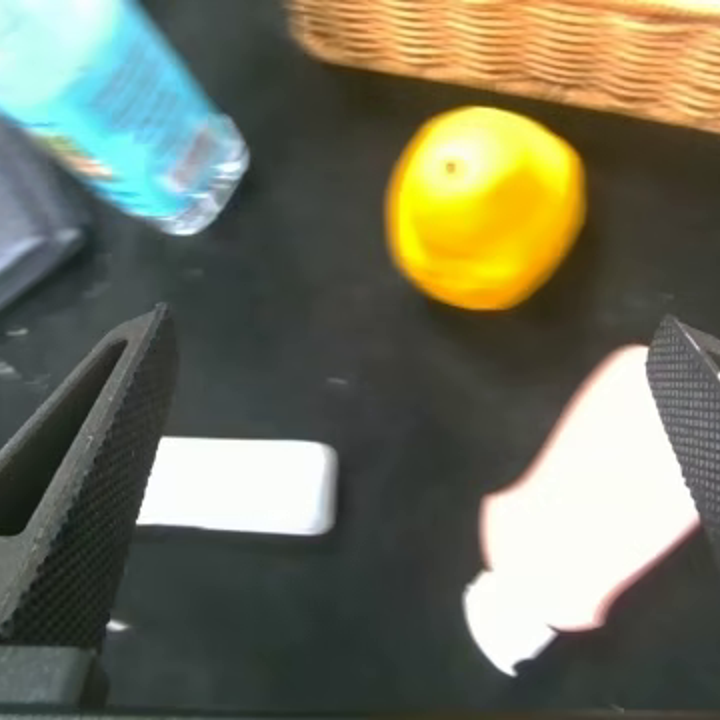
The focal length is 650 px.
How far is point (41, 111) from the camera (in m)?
0.21
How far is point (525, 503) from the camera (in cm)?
22.2
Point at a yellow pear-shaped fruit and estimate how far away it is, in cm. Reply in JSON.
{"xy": [485, 207], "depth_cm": 19.8}
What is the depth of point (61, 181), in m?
0.33
